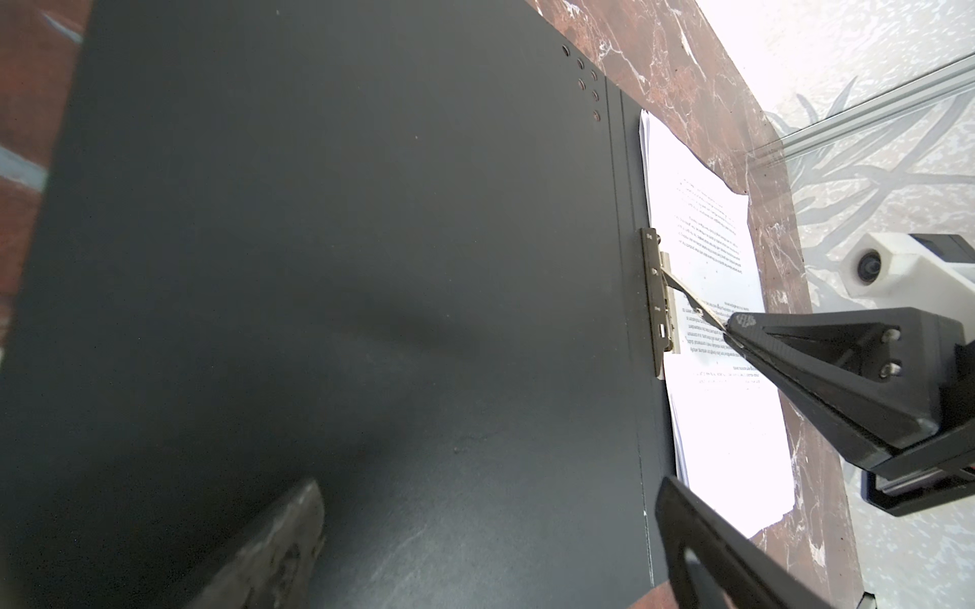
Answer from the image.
[request] How far past the fingertips, in the pointing direction, is the page (cm)? No need to be exact.
[reply] 15 centimetres
[request] What's the sideways correction so the jaws line up with the page (cm)? No need to be exact.
[reply] 20 centimetres right
